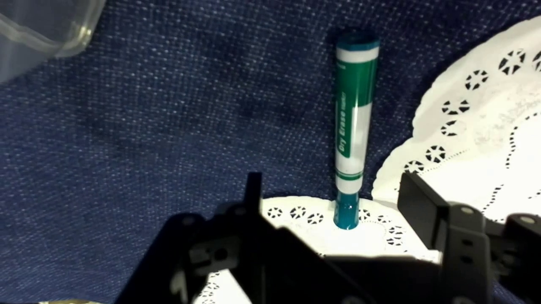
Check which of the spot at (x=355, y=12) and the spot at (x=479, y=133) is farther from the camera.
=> Farther: the spot at (x=479, y=133)
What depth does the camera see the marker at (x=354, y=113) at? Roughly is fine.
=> About 162 mm.
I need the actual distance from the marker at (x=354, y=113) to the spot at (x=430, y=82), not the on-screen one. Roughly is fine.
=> roughly 44 mm
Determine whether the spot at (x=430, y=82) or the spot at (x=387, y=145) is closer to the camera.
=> It looks like the spot at (x=430, y=82) is nearer.
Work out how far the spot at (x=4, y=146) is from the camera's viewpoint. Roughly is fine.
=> About 186 mm from the camera.
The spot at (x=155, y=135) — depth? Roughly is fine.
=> Roughly 184 mm from the viewpoint.
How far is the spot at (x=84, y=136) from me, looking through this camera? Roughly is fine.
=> Looks like 184 mm.
